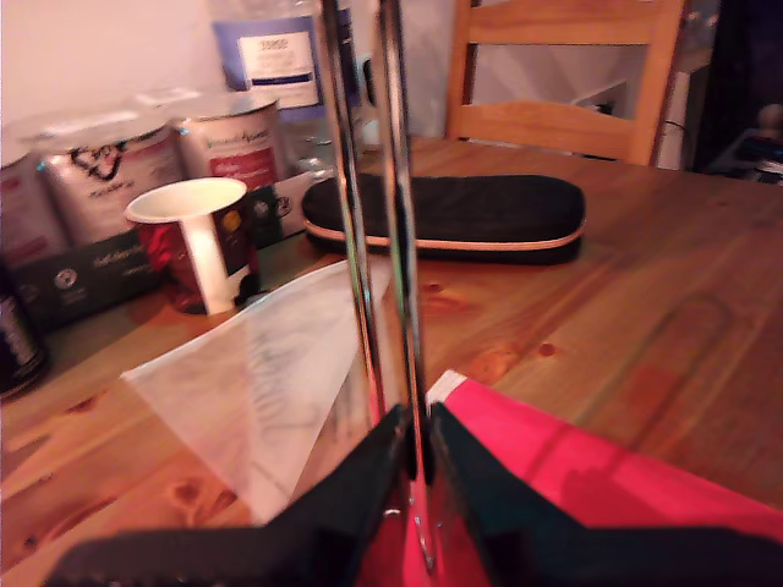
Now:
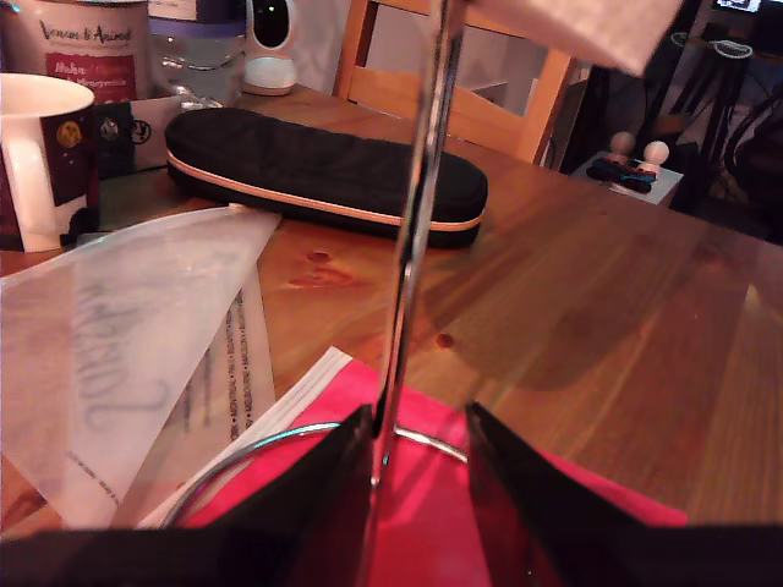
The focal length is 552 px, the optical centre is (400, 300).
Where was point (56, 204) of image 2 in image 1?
[228, 275]
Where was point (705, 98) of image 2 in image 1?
out of view
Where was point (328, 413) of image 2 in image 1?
hidden
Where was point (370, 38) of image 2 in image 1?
[471, 77]
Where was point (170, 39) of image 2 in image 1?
[301, 123]
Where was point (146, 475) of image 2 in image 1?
[306, 474]
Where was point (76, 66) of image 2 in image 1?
[231, 164]
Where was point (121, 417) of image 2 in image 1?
[286, 433]
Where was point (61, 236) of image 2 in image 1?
[235, 298]
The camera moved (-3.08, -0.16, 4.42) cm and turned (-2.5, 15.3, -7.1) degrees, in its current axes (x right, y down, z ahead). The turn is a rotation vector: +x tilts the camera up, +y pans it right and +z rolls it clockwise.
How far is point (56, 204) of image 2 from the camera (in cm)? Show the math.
In image 1: (228, 275)
Lens distortion: small
With the camera's turn undone = (228, 275) rotated by (2.5, -15.3, 7.1) degrees = (53, 212)
Disparity in y = 212 − 204 = 8 px, too small to triangulate
Depth ≈ 30.8 cm
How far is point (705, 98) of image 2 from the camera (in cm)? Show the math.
In image 1: out of view, so can't triangulate
Depth ≈ 237.2 cm
